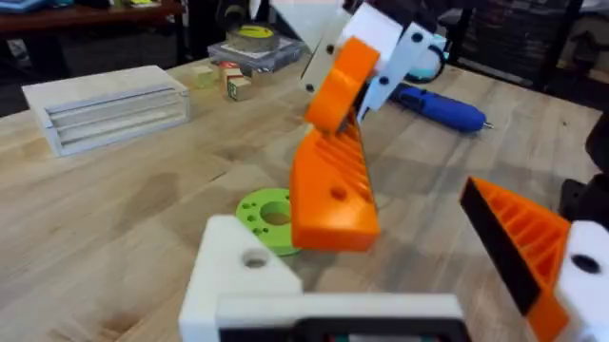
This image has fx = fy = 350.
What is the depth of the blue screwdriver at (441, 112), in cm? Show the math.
Physical size ≈ 4.2 cm
Endpoints: (439, 121), (446, 98)
Size in pixels = √((446 − 439)² + (121 − 98)²) = 24 px
Distance = focal length × physical size ÷ size in pixels = 350 × 4.2 ÷ 24 = 61.2 cm
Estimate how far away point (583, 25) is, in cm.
153.6
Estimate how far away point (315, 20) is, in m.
0.281
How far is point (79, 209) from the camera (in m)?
0.372
